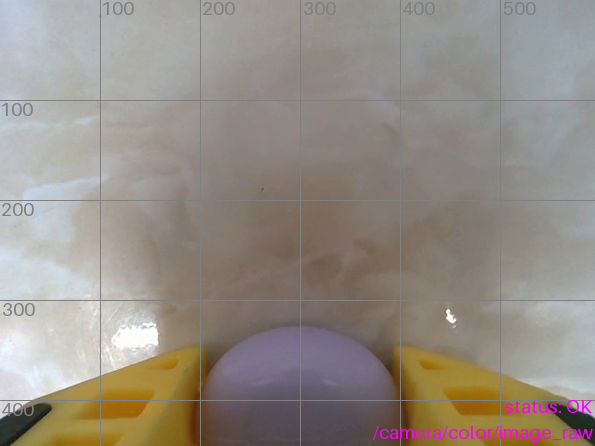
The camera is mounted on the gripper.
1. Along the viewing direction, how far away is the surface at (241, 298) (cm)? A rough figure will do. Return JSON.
{"result_cm": 9}
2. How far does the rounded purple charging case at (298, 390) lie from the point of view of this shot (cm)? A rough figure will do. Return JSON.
{"result_cm": 8}
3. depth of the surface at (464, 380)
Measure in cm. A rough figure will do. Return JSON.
{"result_cm": 7}
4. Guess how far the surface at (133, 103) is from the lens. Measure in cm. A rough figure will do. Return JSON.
{"result_cm": 8}
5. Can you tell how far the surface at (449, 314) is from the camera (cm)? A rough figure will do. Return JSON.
{"result_cm": 9}
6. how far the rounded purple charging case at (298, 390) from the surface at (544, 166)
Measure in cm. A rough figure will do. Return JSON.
{"result_cm": 7}
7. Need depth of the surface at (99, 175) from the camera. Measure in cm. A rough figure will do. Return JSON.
{"result_cm": 8}
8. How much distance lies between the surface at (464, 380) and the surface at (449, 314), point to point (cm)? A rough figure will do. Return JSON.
{"result_cm": 2}
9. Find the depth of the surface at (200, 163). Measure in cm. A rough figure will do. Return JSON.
{"result_cm": 8}
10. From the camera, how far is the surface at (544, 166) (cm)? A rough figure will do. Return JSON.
{"result_cm": 8}
